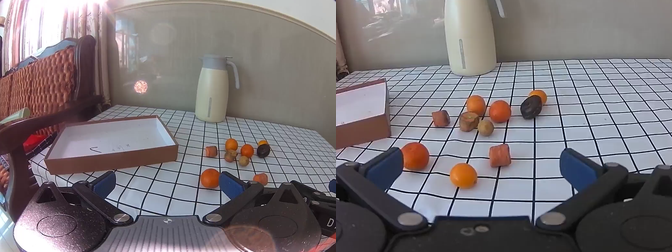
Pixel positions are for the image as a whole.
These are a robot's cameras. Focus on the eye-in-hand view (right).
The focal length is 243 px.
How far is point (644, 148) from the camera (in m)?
0.296
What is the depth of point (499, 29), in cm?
71.7
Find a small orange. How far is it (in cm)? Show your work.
Location: (463, 176)
Opposite edges: (450, 171), (477, 180)
Size in the image = sqrt((477 - 450)^2 + (180 - 171)^2) = 28 px
True size ≈ 3.5 cm
Distance from the camera = focal length * true size / size in the image = 243 * 3.5 / 28 = 30.4 cm
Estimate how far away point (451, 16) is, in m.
0.599
